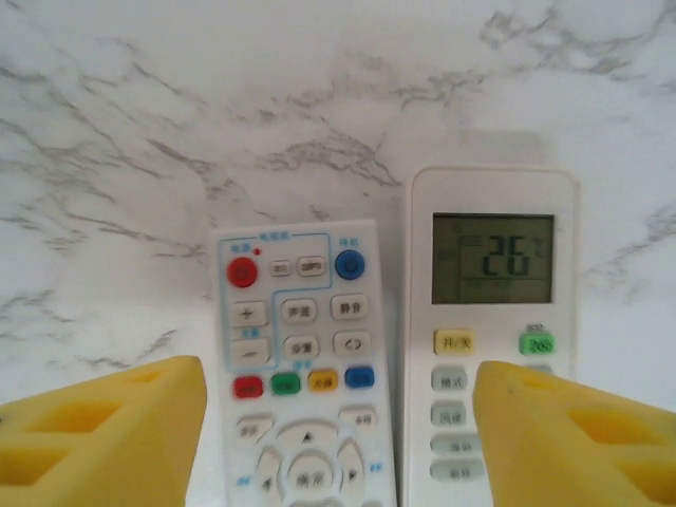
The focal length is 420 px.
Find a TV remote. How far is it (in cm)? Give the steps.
Pixel: (301, 359)
Edges: (219, 371), (387, 362)
Size in the image = √((387 - 219)² + (371 - 362)²) = 168 px
Real size ≈ 4.7 cm
Distance from the camera = focal length × real size / size in the image = 420 × 4.7 / 168 = 11.8 cm
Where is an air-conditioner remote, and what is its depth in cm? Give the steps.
Pixel: (493, 317)
Edges: (404, 335), (577, 338)
Size in the image = √((577 - 404)² + (338 - 335)²) = 173 px
Real size ≈ 5.3 cm
Distance from the camera = focal length × real size / size in the image = 420 × 5.3 / 173 = 12.9 cm
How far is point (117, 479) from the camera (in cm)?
6.1
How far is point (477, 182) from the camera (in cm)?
12.2
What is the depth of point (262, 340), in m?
0.115
